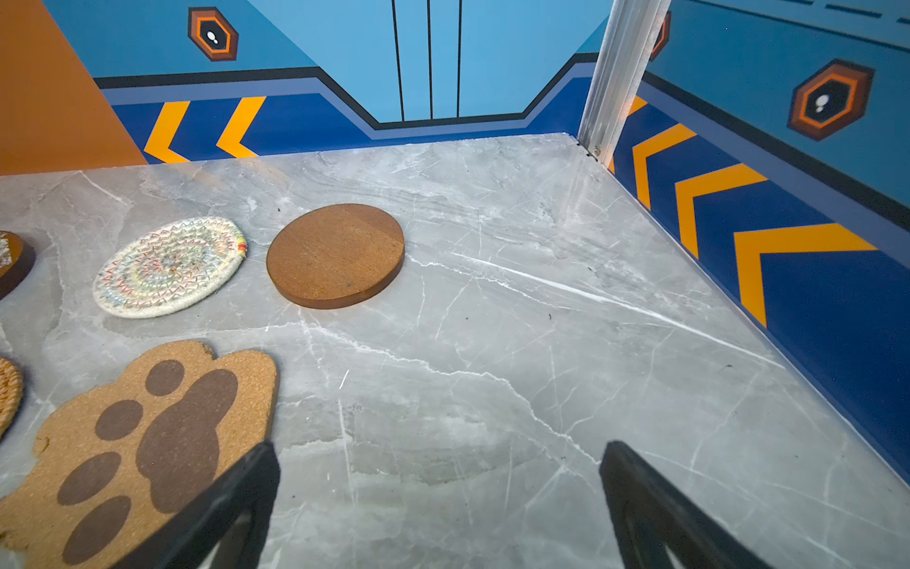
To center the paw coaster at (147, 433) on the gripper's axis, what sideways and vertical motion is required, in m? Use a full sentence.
Aligning the claw with the paw coaster at (147, 433) in the tool frame takes 0.157m left and 0.060m down.
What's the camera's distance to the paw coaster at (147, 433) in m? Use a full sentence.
The paw coaster at (147, 433) has a depth from the camera of 0.170m.
